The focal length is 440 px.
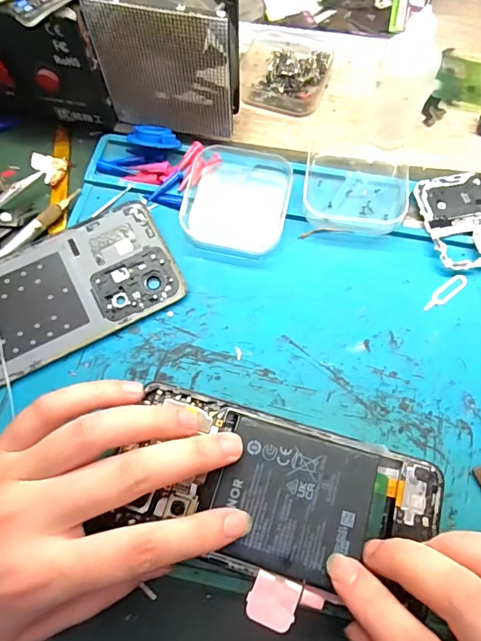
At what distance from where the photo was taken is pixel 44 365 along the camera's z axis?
250mm

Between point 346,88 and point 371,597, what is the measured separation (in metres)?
0.323

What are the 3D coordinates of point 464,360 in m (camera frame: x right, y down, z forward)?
(0.125, 0.022, 0.242)

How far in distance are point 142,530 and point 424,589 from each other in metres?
0.115

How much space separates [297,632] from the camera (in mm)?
203

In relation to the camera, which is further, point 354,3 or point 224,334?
point 354,3

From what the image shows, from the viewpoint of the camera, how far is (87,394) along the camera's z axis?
207 millimetres

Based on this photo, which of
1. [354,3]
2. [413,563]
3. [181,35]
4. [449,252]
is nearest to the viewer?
[413,563]

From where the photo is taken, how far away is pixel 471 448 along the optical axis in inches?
8.86

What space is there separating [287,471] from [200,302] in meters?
0.107

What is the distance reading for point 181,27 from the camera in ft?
0.770

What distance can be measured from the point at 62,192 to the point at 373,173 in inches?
8.05

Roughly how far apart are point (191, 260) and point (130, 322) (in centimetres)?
5.2

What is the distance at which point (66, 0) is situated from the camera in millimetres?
228

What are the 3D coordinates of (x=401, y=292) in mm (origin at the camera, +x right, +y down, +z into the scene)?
(96, -17, 258)

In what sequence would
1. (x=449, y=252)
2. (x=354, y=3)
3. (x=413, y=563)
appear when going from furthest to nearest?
(x=354, y=3), (x=449, y=252), (x=413, y=563)

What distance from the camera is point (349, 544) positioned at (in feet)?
0.659

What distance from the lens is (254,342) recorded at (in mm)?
252

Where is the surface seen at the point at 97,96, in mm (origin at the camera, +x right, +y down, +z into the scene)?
(-90, -141, 280)

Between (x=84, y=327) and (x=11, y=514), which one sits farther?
(x=84, y=327)

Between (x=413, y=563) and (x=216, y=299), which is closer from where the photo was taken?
(x=413, y=563)

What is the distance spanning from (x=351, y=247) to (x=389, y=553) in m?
0.167

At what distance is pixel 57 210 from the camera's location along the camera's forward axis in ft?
0.936
